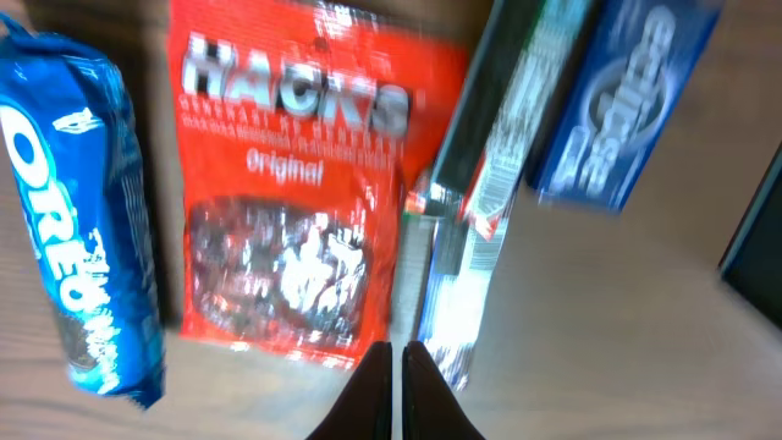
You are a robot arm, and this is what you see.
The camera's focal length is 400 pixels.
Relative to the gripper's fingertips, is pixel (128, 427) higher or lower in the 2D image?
In the 2D image, pixel (128, 427) appears lower than the gripper's fingertips.
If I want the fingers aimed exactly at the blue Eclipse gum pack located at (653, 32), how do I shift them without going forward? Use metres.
Move 0.086 m to the right and 0.071 m up to align with the blue Eclipse gum pack located at (653, 32).
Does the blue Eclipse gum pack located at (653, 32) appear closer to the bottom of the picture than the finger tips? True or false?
False.
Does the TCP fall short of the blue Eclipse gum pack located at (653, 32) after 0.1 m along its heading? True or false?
False.
